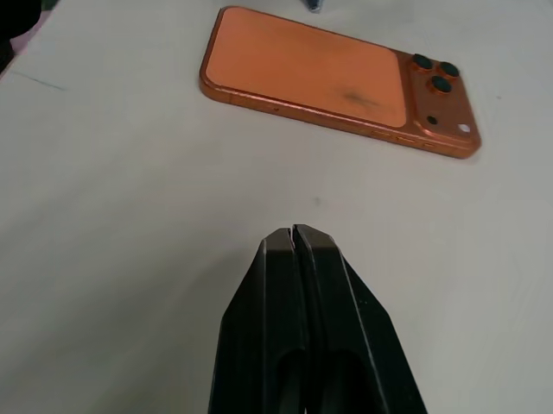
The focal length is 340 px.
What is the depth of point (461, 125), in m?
0.206
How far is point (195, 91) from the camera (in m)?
0.186
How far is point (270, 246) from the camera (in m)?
0.079
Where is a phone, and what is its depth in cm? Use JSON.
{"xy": [369, 105], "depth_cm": 19.7}
